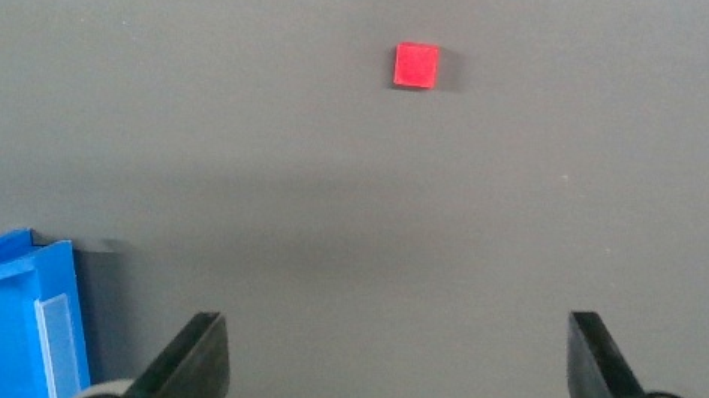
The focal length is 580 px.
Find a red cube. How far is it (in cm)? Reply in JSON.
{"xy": [415, 62], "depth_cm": 53.2}
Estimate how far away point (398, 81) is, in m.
0.534
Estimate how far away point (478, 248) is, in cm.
58.7
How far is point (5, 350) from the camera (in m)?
0.631
